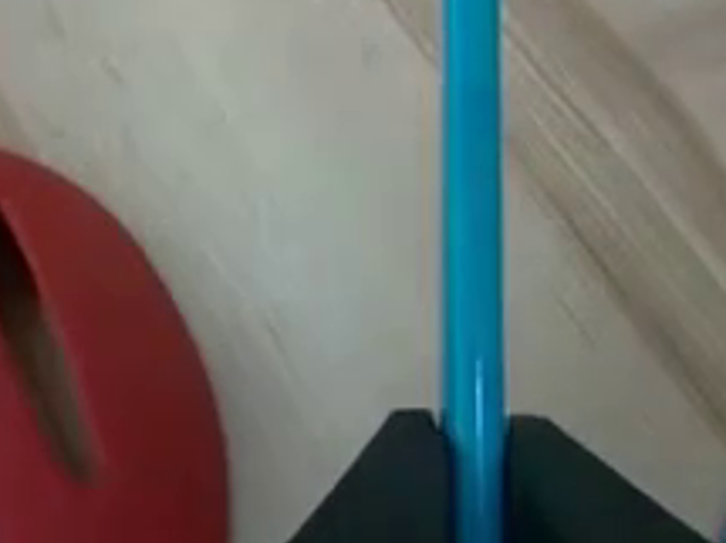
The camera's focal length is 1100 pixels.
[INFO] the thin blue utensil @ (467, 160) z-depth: 11.0 centimetres
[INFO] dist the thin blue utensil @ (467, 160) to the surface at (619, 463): 4.1 centimetres
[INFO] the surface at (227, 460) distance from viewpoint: 12.5 centimetres
